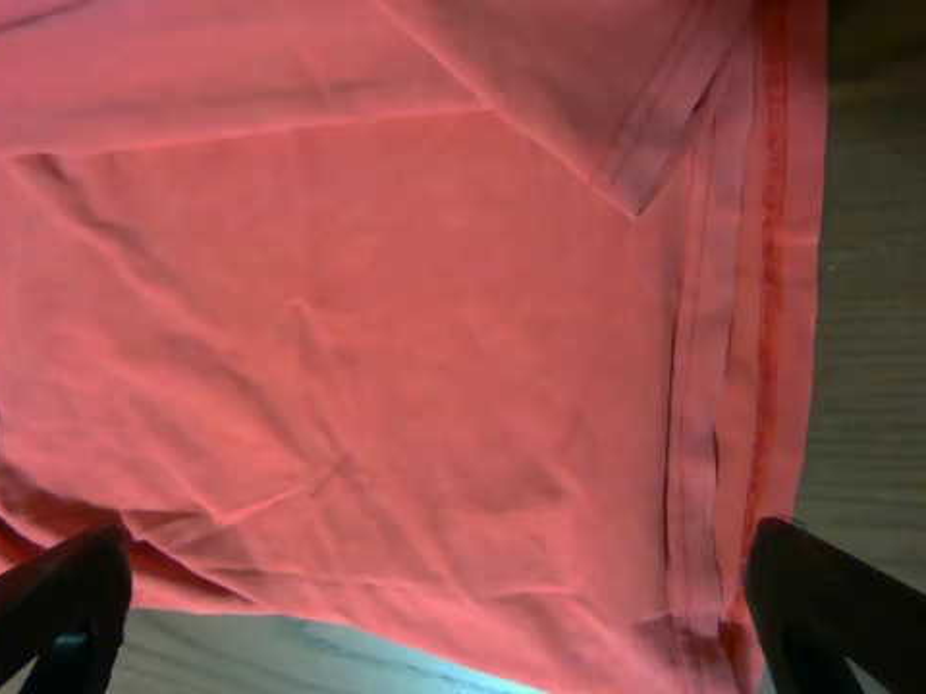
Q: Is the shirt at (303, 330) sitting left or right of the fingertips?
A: Left
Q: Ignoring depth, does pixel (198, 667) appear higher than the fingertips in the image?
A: No
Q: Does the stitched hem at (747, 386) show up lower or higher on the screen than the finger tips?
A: Higher
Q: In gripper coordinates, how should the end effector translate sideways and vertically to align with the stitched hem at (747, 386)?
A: Right 11.4 cm and down 3.8 cm
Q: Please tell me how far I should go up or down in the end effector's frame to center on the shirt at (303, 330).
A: Down 3.8 cm
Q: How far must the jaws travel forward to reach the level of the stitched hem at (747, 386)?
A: Approx. 13.0 cm
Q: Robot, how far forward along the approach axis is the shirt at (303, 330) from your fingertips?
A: Approx. 18.2 cm
